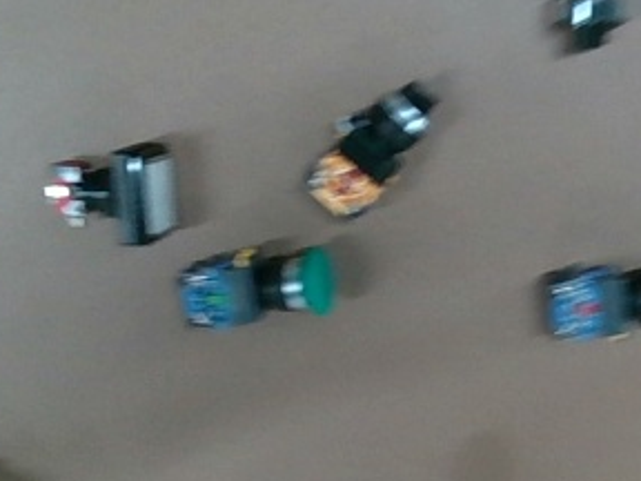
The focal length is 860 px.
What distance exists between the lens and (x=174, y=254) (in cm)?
50.2

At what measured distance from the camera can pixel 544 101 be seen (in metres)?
0.448

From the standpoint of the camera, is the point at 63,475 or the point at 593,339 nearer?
the point at 593,339

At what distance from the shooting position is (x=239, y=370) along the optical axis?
51.6 cm

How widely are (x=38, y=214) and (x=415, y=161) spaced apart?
0.213 metres

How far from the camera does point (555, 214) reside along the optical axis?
46.3cm

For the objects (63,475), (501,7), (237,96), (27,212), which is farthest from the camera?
(63,475)

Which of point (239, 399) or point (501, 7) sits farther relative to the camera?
point (239, 399)

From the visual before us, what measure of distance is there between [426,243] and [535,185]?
0.222 ft

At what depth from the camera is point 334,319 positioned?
498mm

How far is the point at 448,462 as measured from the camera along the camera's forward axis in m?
0.514

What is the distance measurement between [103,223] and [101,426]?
0.129m

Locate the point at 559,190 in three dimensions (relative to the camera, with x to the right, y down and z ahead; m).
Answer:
(0.130, -0.027, 0.460)

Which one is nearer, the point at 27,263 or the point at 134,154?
the point at 134,154

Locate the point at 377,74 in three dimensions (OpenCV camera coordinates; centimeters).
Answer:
(3.0, -8.6, 45.8)

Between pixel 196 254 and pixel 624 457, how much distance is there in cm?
28.0

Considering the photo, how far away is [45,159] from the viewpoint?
49.7 centimetres

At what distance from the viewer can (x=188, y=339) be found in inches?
20.29

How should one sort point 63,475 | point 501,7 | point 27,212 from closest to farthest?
point 501,7 → point 27,212 → point 63,475

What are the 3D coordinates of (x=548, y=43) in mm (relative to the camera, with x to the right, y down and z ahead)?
(117, -101, 440)

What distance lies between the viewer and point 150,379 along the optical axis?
1.728 ft

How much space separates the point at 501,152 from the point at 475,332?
0.105 meters

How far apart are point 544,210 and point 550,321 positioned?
0.066 metres
